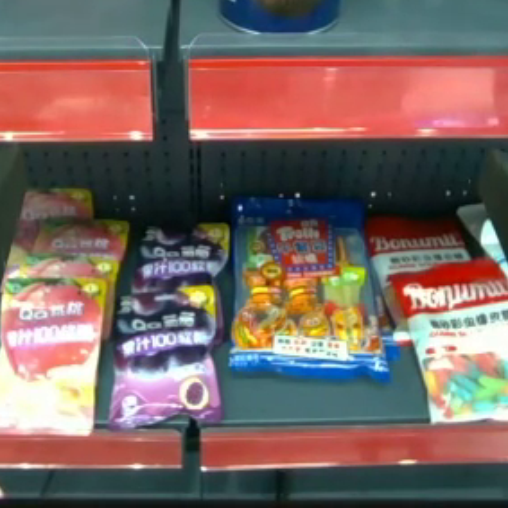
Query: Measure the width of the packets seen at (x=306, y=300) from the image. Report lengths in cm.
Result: The packets seen at (x=306, y=300): about 15.1cm.
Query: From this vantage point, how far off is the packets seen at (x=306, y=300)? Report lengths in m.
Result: Close to 0.629m.
